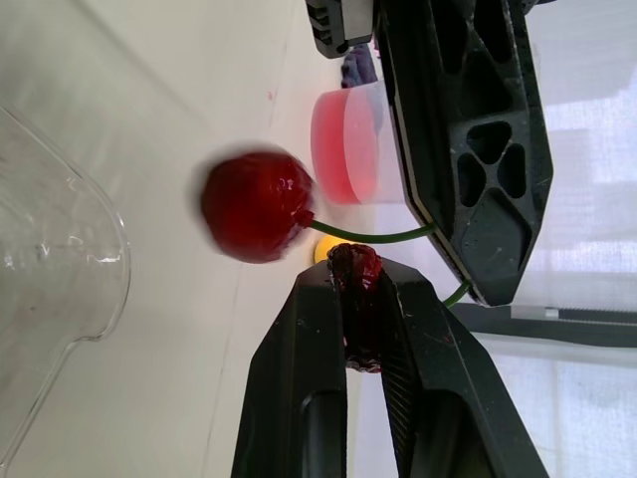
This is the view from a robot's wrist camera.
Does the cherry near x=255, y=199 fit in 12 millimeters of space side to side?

no

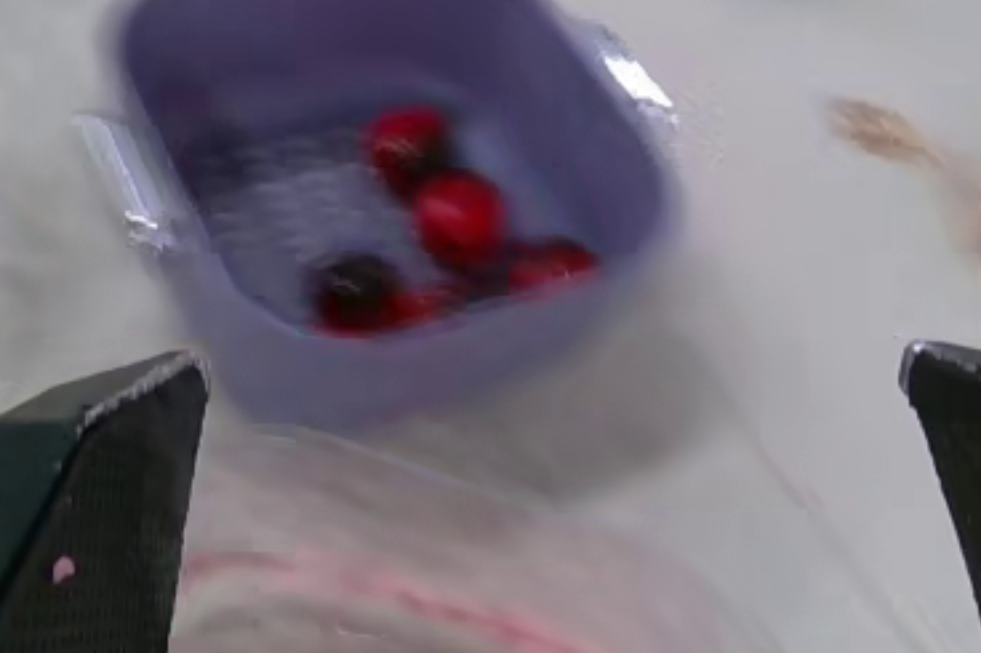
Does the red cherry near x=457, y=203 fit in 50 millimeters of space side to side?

yes

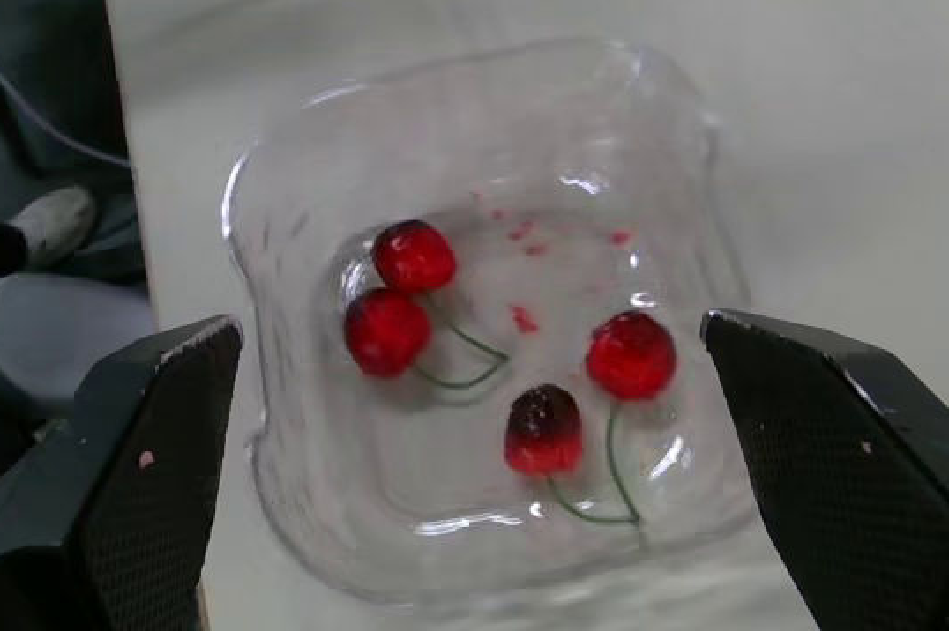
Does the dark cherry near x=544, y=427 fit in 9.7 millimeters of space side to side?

no

